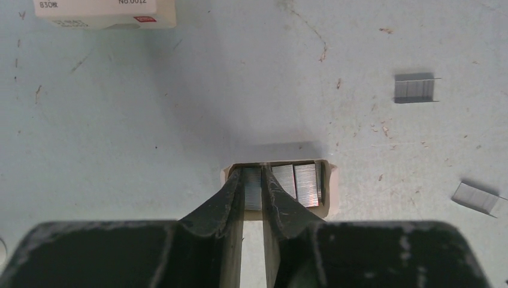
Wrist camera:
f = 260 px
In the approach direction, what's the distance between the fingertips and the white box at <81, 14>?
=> 36 millimetres.
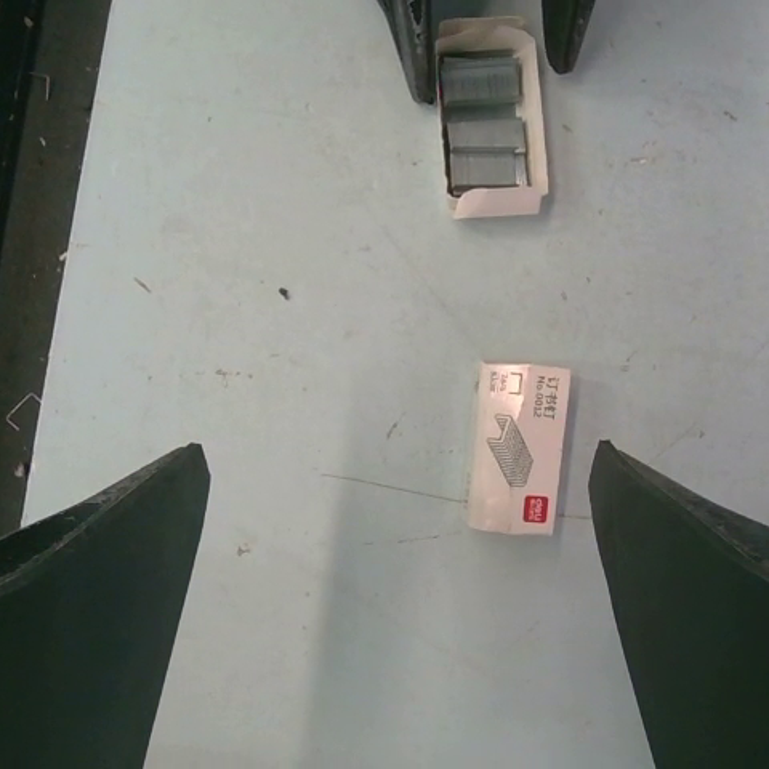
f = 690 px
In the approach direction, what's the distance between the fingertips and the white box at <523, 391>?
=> 54 millimetres.
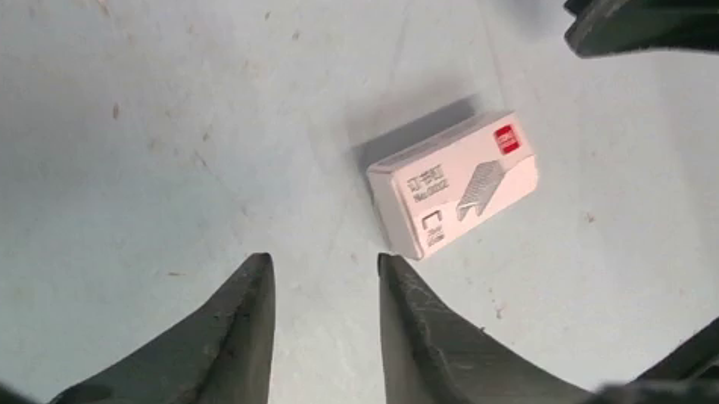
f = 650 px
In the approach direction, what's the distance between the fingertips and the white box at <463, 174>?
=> 52 millimetres.
